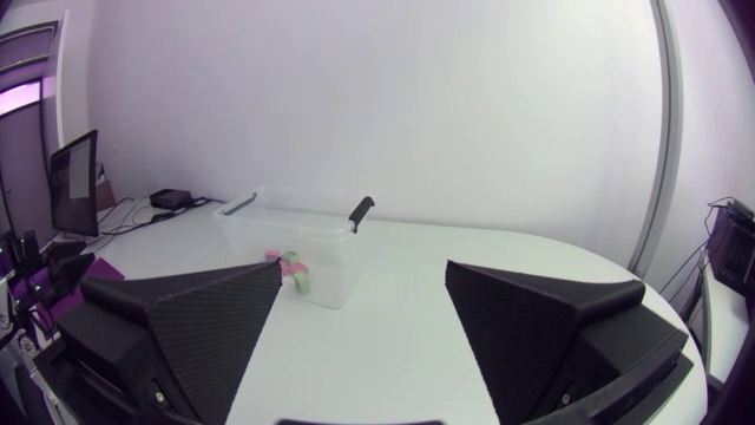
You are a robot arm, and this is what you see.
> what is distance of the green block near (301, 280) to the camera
About 46.4 cm from the camera.
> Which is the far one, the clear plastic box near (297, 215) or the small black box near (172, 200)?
Probably the small black box.
